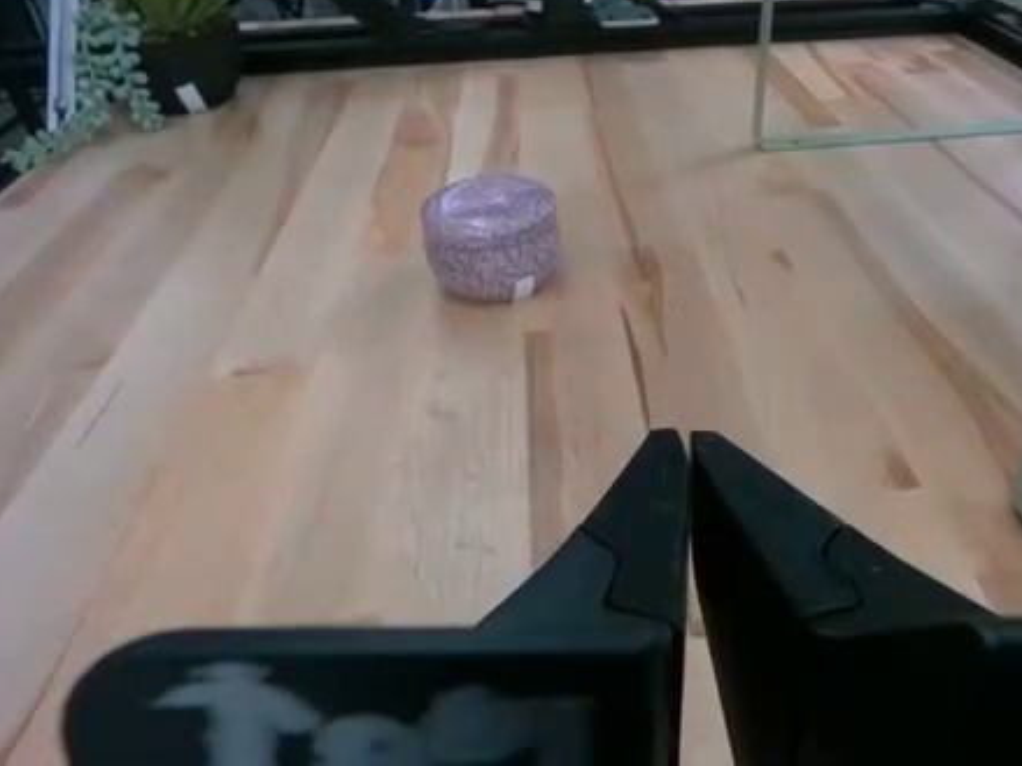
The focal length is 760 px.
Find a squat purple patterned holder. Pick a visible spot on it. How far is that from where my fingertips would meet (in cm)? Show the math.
Where the fingertips would meet: pixel (698, 477), depth ≈ 10.9 cm
Squat purple patterned holder: pixel (494, 215), depth ≈ 33.3 cm
Ahead = object depth − fingertip depth = 33.3 − 10.9 = 22.4 cm
Right of the fingertips ≈ -6.7 cm
Down from the fingertips ≈ -7.6 cm
Total distance = √(ahead² + right² + down²) = √(22.4² + (-6.7)² + (-7.6)²) = 24.6 cm
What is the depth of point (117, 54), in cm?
51.6
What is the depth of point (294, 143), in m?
0.514
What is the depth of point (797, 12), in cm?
69.9
